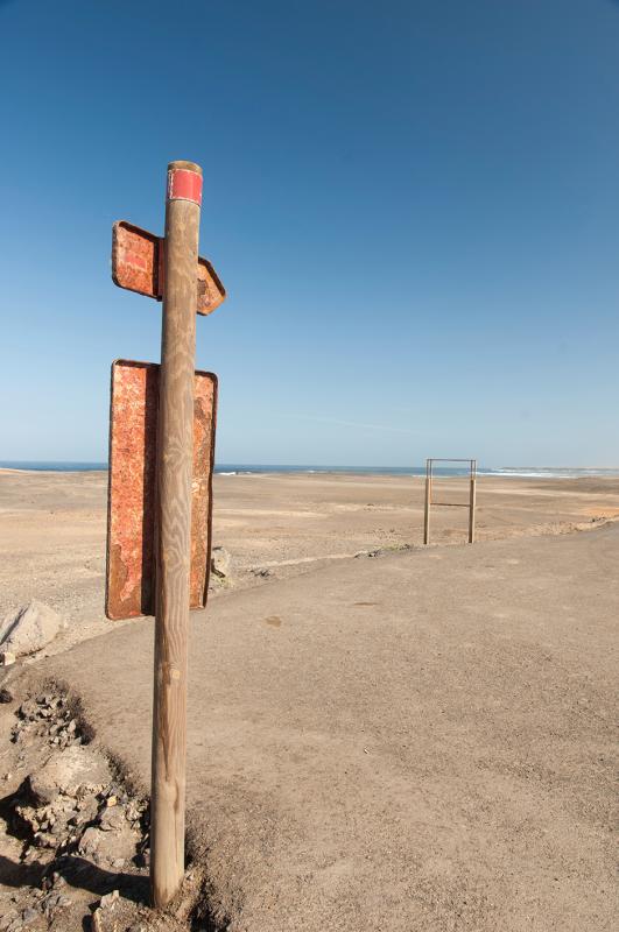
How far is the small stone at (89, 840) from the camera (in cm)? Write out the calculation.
Edge pixels: (95, 827), (84, 856)
Actual size ~ 15.1 cm
Apparent size = sqrt((95 - 84)**2 + (856 - 827)**2) = 31 px
Focal length ~ 630 px
Distance = focal length * actual size / apparent size = 630 * 15.1 / 31 = 306.9 cm
